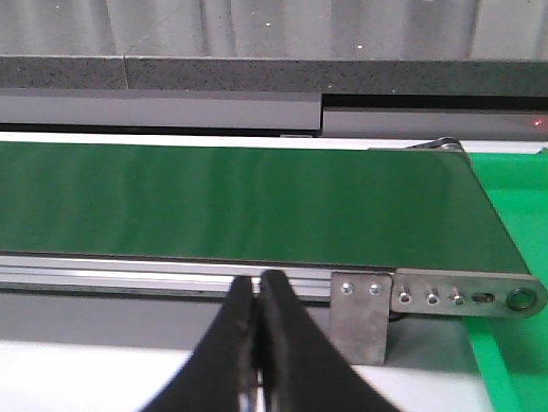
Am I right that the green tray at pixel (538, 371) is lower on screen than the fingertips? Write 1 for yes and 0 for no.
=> 1.
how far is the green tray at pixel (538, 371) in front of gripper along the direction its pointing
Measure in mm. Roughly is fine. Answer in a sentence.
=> Along where the gripper points, the separation between its tips and the green tray at pixel (538, 371) is 152 millimeters.
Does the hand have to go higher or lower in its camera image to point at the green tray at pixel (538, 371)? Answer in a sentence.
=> In the camera picture, the vertical way to aim at the green tray at pixel (538, 371) is down.
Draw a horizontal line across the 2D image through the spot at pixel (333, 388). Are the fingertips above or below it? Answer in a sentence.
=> In the 2D image, the fingertips are above the spot at pixel (333, 388).
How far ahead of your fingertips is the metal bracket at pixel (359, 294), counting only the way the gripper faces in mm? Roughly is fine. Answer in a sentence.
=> Along the tool axis, the metal bracket at pixel (359, 294) sits beyond the tool tip by 155 millimeters.
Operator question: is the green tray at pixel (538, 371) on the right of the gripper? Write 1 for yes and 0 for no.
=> 1
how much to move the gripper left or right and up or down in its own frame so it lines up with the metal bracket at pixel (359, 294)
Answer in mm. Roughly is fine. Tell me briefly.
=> The gripper should go 56 millimeters right and 99 millimeters down.
